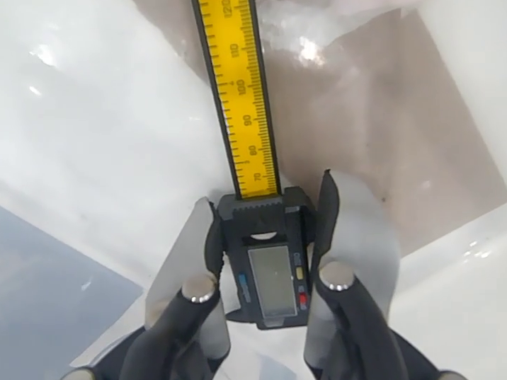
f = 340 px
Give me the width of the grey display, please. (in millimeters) Around 14 millimeters.
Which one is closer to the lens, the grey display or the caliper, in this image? The caliper.
